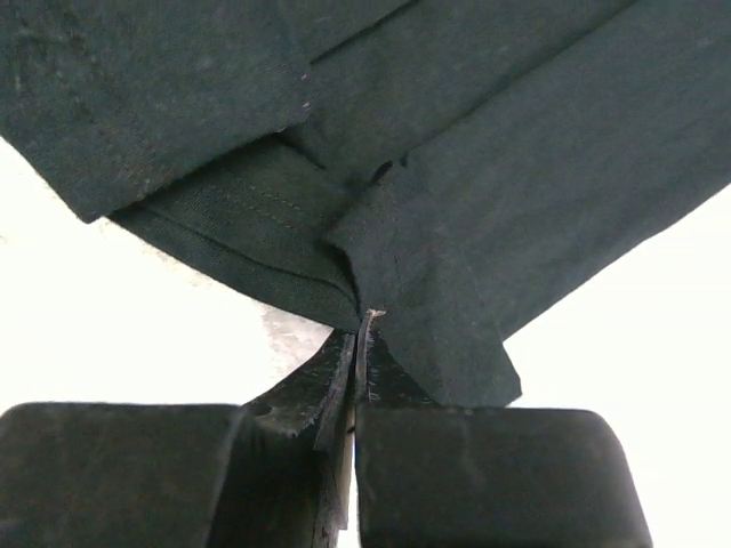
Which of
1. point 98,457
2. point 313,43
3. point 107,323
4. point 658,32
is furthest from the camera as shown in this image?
point 658,32

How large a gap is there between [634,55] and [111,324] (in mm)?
223

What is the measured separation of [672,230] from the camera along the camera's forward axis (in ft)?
0.782

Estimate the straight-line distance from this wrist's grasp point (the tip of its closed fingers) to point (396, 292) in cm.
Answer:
1.9

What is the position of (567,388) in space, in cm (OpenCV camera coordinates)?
(11.3, 6.9, 26.3)

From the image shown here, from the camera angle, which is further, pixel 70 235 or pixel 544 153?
pixel 544 153

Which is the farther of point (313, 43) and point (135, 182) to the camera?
point (313, 43)

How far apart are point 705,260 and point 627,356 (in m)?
0.071

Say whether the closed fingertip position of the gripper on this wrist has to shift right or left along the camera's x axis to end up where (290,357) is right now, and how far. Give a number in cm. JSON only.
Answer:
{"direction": "left", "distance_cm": 2.9}

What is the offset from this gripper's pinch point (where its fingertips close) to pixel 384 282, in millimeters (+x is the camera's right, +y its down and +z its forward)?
(9, -15, 0)

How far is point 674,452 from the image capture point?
354 mm

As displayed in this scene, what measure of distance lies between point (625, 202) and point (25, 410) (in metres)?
0.228

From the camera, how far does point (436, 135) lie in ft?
0.536

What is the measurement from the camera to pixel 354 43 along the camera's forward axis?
0.455ft

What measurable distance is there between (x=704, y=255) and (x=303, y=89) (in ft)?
0.839

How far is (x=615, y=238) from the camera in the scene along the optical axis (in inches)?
8.23

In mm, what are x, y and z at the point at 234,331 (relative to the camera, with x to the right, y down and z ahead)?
(-53, 23, 170)

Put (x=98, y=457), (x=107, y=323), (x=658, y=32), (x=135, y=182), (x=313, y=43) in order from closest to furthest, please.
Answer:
1. (x=98, y=457)
2. (x=135, y=182)
3. (x=313, y=43)
4. (x=107, y=323)
5. (x=658, y=32)

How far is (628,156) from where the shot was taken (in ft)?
0.651

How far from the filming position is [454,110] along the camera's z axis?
16.1 centimetres

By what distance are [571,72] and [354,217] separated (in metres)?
0.107

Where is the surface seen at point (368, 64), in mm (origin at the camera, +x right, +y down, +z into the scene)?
(-2, -66, 142)

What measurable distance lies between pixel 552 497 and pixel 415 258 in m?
0.131

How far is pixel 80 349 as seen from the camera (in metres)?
0.152

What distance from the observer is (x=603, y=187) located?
0.199 metres

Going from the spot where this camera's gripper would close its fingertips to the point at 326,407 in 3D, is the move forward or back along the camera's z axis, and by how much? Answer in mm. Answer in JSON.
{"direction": "back", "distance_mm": 72}

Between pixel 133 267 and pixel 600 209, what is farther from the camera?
pixel 600 209
